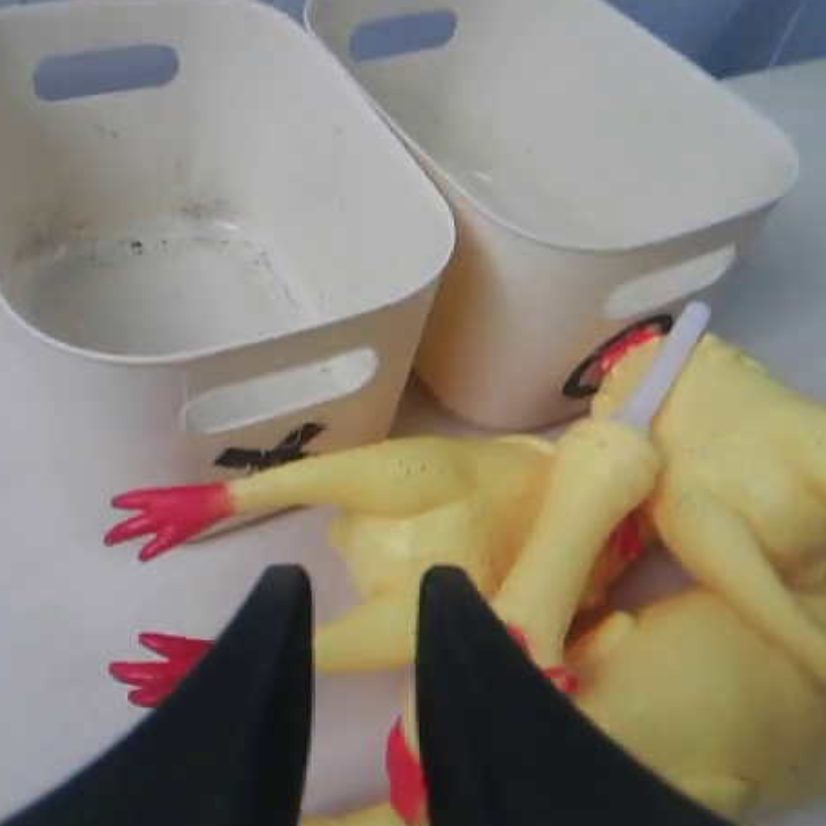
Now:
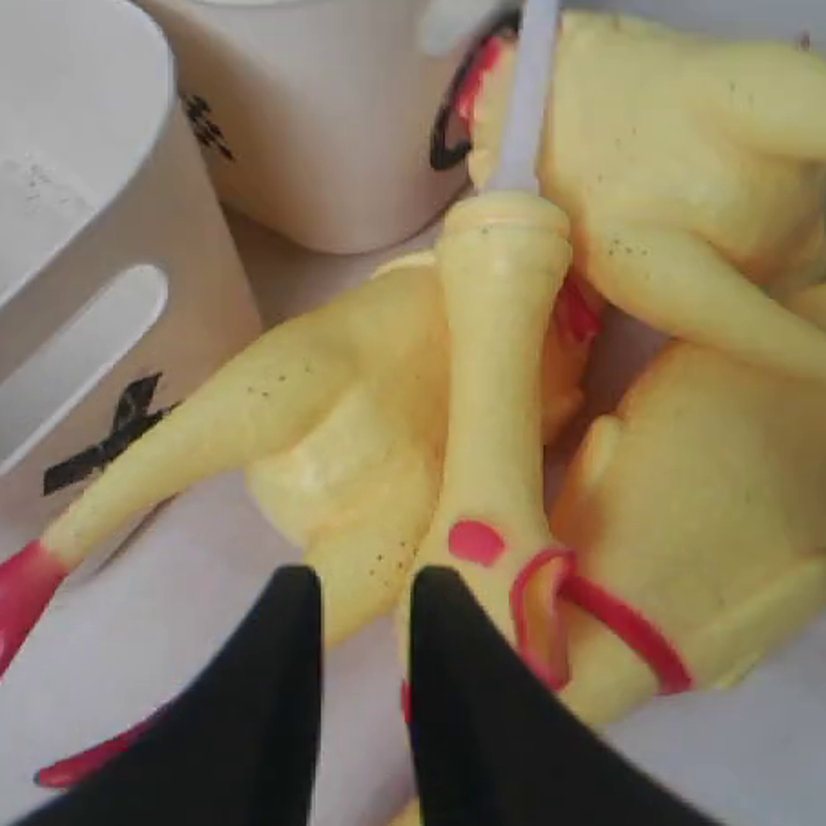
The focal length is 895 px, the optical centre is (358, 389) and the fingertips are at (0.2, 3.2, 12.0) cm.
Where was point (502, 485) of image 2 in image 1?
[543, 613]
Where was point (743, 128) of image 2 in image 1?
[805, 461]
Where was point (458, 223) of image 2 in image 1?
[583, 431]
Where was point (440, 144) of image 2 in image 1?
[575, 379]
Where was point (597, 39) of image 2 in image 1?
[723, 360]
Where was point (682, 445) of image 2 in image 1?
[675, 655]
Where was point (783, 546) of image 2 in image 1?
[715, 757]
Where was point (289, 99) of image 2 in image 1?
[495, 302]
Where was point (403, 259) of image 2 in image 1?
[525, 439]
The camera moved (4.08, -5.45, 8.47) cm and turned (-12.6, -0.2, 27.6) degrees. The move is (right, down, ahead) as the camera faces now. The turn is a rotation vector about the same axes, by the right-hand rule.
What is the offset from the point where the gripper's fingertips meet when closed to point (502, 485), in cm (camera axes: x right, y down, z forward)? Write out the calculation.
In image 1: (543, 613)
Lens distortion: small
With the camera's turn undone = (543, 613) rotated by (12.6, 0.2, -27.6) degrees = (578, 310)
Disparity in y = 310 − 485 = -175 px
Pixels from centre = 310 − 389 = -79 px
Depth = (focal length × move down − pixels from centre × move ahead) ÷ disparity = (895 × (-5.45) − (-79) × 8.47) ÷ (-175) = (-4877.75 − (-669.13)) ÷ (-175) = -4208.62 ÷ (-175) = 24.0 cm
Right of the camera = (x − centre x) × depth ÷ focal length = (502 − 358) × 24.0 ÷ 895 = 3.9 cm
Down from the camera = (y − centre y) × depth ÷ focal length = (485 − 389) × 24.0 ÷ 895 = 2.6 cm
Offset = (right, down, depth) − fingertips = (3.9, 2.6, 24.0) − (0.2, 3.2, 12.0) = (3.7, -0.6, 12.0) cm
Would closing now pinch that exact spot? no
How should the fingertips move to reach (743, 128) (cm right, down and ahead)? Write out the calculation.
In image 1: (805, 461)
Lens distortion: small
With the camera's turn undone = (805, 461) rotated by (12.6, 0.2, -27.6) degrees = (758, 46)
Disparity in y = 46 − 128 = -82 px
Pixels from centre = 46 − 389 = -343 px
Depth = (focal length × move down − pixels from centre × move ahead) ÷ disparity = (895 × (-5.45) − (-343) × 8.47) ÷ (-82) = (-4877.75 − (-2905.21)) ÷ (-82) = -1972.54 ÷ (-82) = 24.1 cm
Right of the camera ≈ 10.2 cm
Down from the camera ≈ -6.9 cm
Offset = (right, down, depth) − fingertips = (10.2, -6.9, 24.1) − (0.2, 3.2, 12.0) = (10.0, -10.1, 12.1) cm
Would closing now pinch that exact spot? no
